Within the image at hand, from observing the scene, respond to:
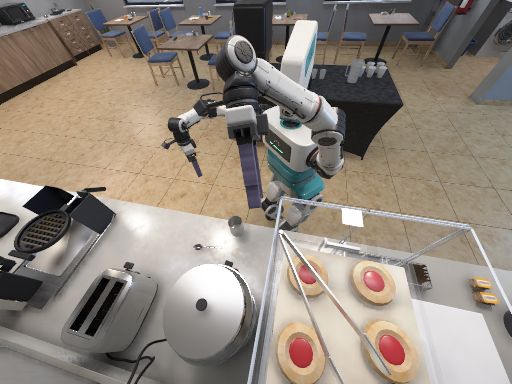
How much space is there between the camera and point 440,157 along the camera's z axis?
2.40m

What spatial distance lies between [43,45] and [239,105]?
699.3 centimetres

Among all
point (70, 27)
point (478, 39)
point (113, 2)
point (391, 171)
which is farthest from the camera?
point (113, 2)

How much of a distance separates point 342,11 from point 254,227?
6029 mm

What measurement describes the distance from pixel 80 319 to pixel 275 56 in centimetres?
570.0

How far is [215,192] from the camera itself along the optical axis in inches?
88.04

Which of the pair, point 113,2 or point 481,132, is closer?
point 481,132

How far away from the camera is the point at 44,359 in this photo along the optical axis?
1.935 feet

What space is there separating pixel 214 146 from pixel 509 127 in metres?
4.23

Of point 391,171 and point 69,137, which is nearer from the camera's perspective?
point 391,171

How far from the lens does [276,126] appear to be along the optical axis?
0.85 meters

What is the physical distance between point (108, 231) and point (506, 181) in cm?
379.1

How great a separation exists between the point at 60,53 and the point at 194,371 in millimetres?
7249

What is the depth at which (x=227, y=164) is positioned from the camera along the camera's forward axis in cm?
250.8

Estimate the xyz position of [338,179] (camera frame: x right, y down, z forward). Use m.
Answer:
(0.992, -0.150, 2.267)

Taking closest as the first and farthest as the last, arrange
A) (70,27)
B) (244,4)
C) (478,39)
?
(244,4)
(478,39)
(70,27)

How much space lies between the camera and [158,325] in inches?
28.10

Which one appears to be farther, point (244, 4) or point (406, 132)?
point (406, 132)

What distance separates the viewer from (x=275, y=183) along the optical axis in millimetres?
1428

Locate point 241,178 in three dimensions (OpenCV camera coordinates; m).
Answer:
(-0.181, -0.168, 2.349)

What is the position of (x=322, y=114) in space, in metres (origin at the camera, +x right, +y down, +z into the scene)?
(0.153, -0.179, 0.434)

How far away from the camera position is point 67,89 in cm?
413.5

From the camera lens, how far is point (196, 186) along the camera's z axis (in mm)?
2305
